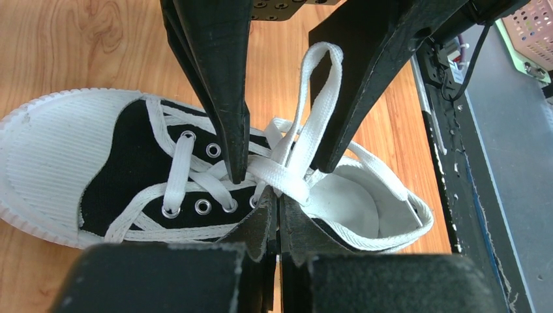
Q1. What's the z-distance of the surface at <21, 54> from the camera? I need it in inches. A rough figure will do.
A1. About 7 in.

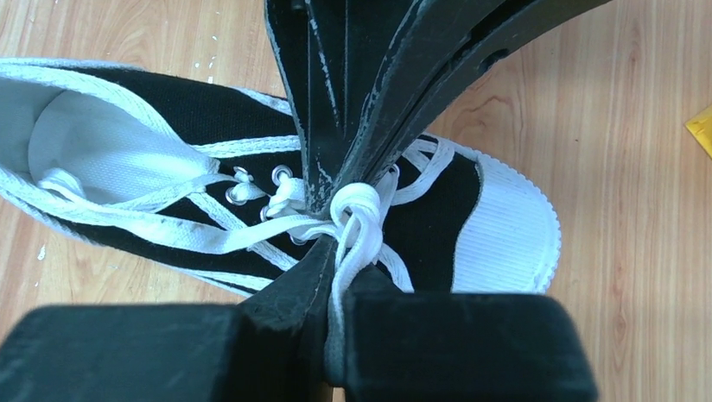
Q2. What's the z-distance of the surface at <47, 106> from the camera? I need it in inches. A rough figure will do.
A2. About 6 in.

